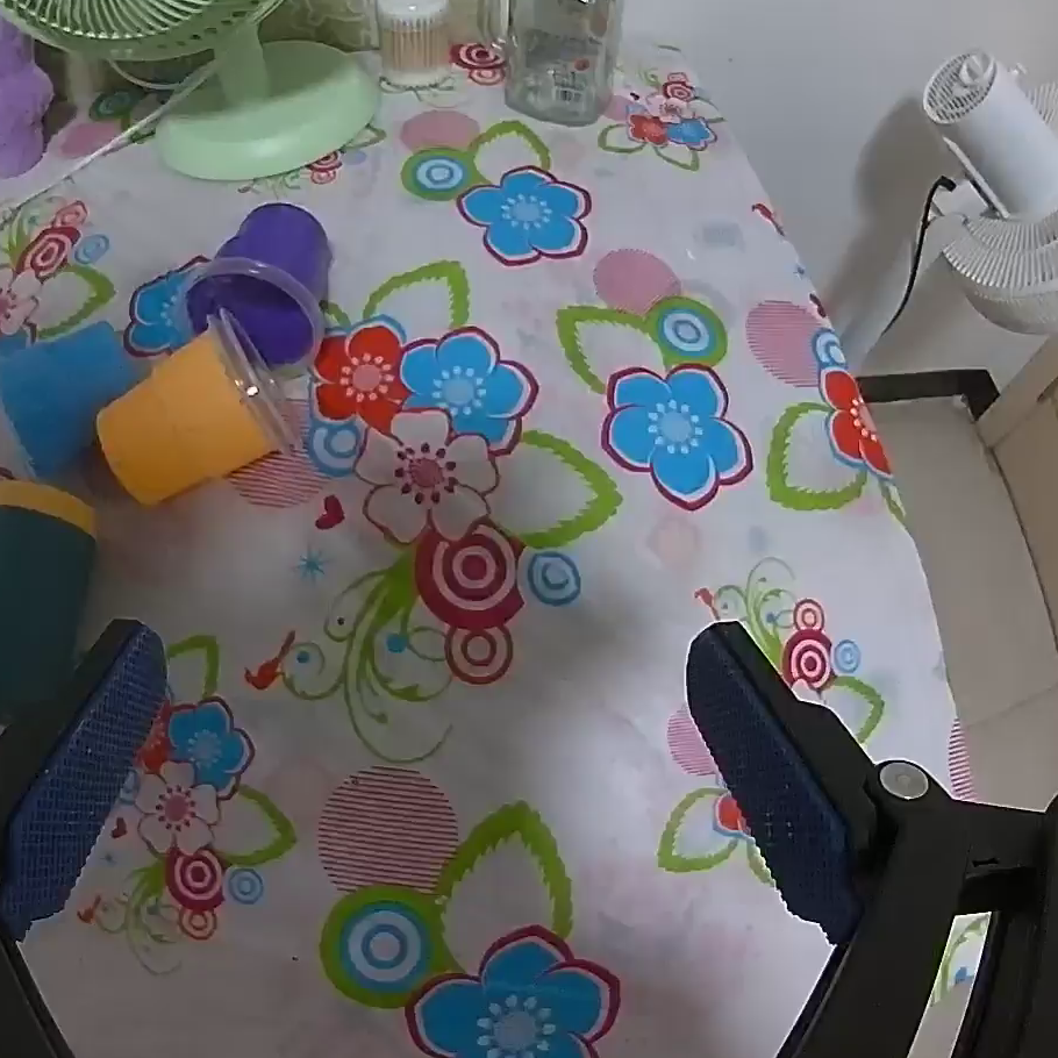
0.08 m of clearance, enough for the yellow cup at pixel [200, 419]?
Yes.
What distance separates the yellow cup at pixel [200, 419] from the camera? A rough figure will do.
31 cm.
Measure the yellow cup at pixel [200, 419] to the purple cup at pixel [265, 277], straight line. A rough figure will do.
8 cm.
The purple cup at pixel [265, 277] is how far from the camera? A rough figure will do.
33 cm.
